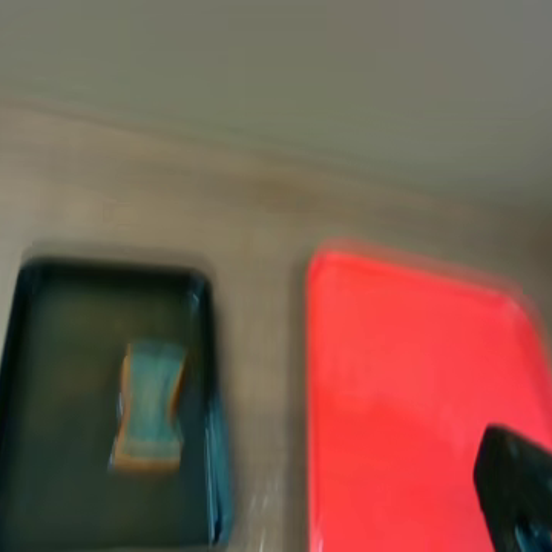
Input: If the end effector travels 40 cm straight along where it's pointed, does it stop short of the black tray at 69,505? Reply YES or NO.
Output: NO.
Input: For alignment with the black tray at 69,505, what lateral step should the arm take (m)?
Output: 0.123 m to the left.
